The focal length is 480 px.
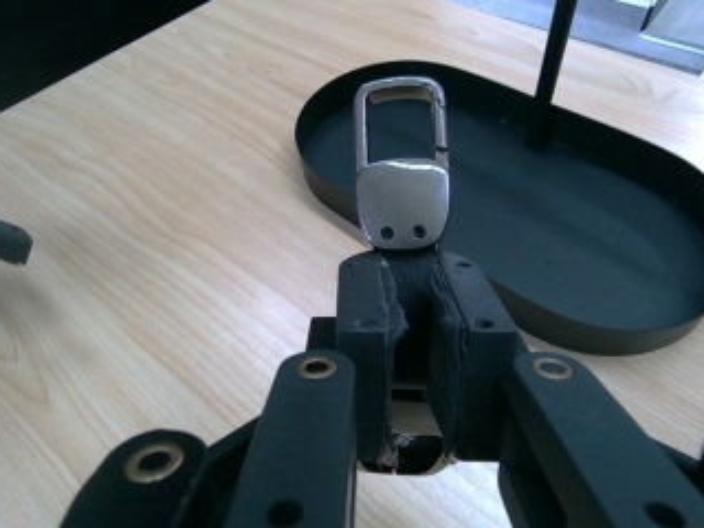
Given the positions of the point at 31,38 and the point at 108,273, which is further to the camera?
the point at 31,38

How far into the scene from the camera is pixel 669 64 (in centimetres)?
141.1

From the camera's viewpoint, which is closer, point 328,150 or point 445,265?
point 445,265

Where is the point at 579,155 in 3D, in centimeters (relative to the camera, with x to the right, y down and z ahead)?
(16.4, -7.9, 34.0)

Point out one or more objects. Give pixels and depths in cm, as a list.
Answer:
- tray (603, 331): 23.4 cm

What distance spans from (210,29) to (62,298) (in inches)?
13.14

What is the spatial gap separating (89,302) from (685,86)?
48.1 centimetres

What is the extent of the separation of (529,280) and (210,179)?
0.24 m

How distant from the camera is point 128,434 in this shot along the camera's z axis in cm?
25.3

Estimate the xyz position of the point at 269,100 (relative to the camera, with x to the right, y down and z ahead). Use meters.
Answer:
(-0.072, -0.143, 0.419)

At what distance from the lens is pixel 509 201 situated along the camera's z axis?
1.061ft

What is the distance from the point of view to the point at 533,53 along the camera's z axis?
1.411 ft

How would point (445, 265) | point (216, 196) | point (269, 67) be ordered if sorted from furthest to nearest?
point (269, 67), point (216, 196), point (445, 265)

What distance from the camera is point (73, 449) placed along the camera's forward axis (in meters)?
0.25

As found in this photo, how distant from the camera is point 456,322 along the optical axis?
8.1cm

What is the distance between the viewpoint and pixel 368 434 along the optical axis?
80 mm

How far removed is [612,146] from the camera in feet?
1.05
